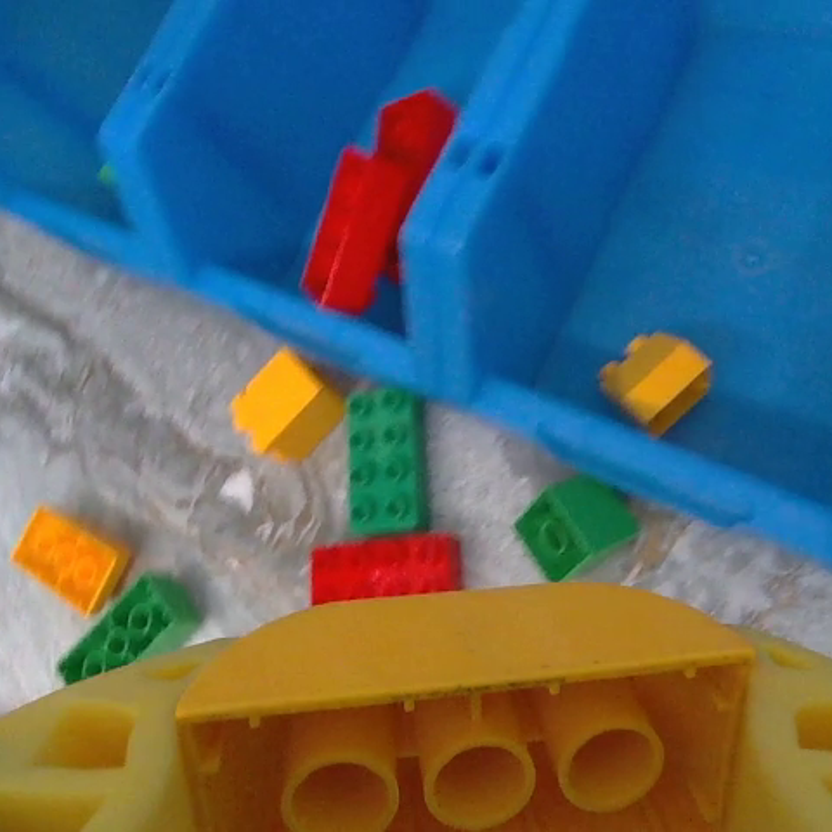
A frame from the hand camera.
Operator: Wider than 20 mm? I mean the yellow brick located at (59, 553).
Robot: Yes
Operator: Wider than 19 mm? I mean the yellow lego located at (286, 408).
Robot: Yes
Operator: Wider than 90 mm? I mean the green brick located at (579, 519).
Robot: No
